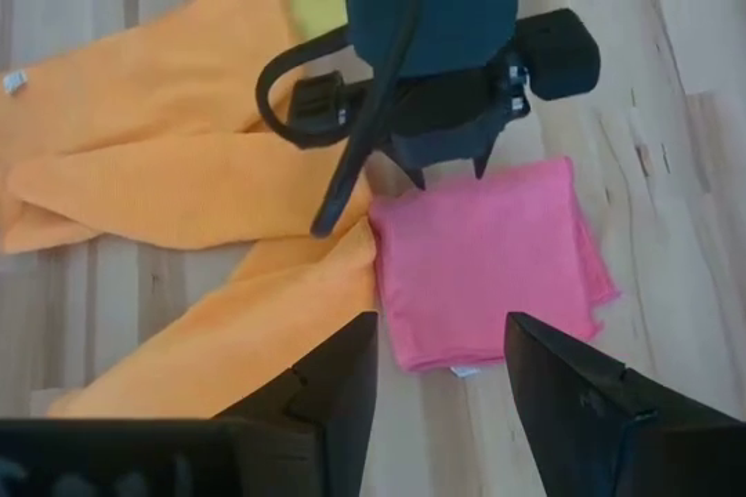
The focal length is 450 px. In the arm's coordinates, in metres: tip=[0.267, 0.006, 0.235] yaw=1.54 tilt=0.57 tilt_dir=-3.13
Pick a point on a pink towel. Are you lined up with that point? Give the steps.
Pink towel: at (481, 262)
Where the gripper would land: (420, 340)
Gap right in the picture ≈ 0.049 m
Gap up in the picture ≈ 0.063 m
Picture right, in the arm's axes = (cos(yaw), sin(yaw)) = (cos(1.54), sin(1.54)) = (0.031, 1.000)
Picture up, in the arm's axes = (-sin(yaw), cos(yaw)) = (-1.000, 0.031)
Move = gap right × picture right + gap up × picture up = 0.049 × (0.031, 1.000) + 0.063 × (-1.000, 0.031) = (-0.061, 0.051) m
Target = tip + move = (0.267, 0.006) + (-0.061, 0.051) = (0.206, 0.057) m
Length of the move = √((-0.061)² + 0.051²) = 0.080 m
Lined up (within 0.02 m)? 0.080 ≥ 0.02, so no
